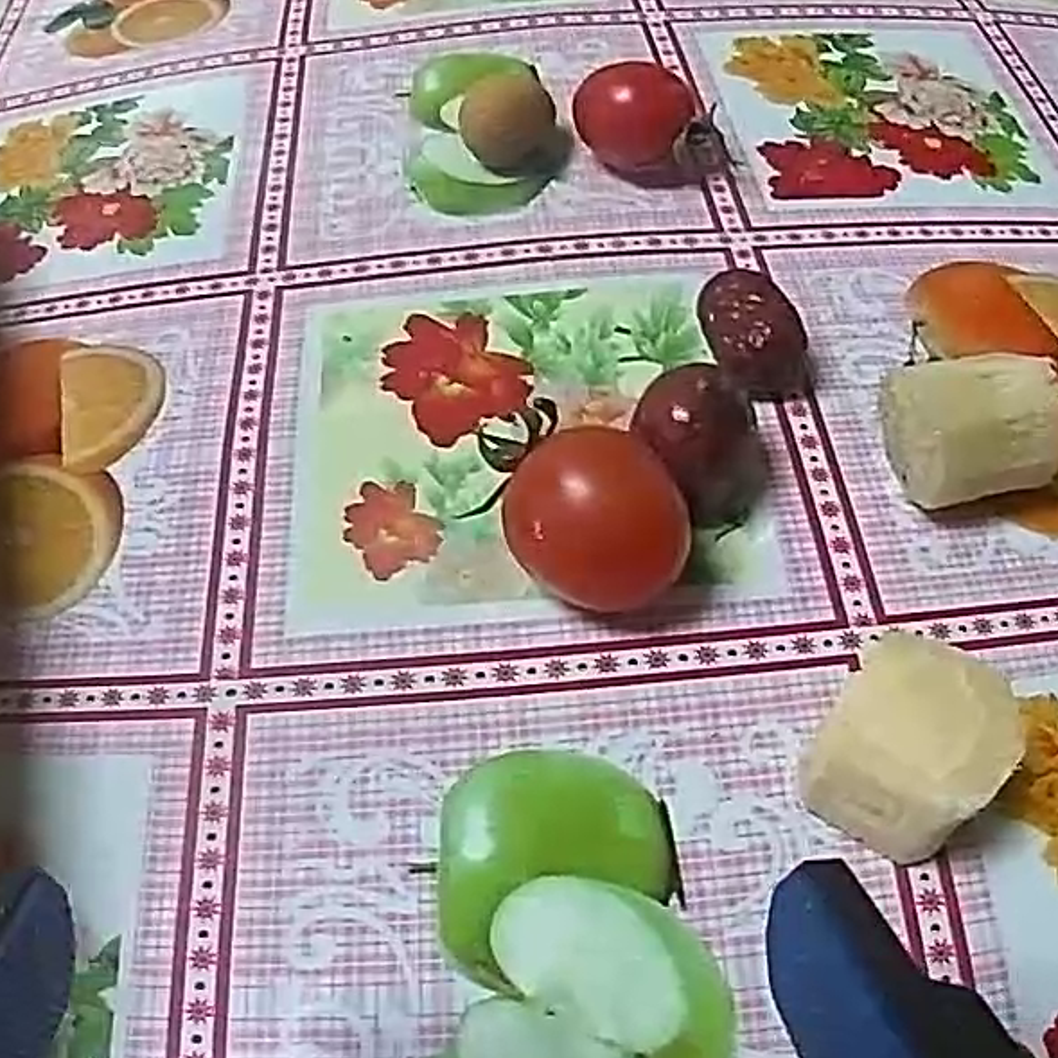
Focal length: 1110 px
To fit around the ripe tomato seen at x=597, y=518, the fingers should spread 3 centimeters.
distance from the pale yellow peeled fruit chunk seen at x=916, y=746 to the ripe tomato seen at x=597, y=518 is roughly 7 centimeters
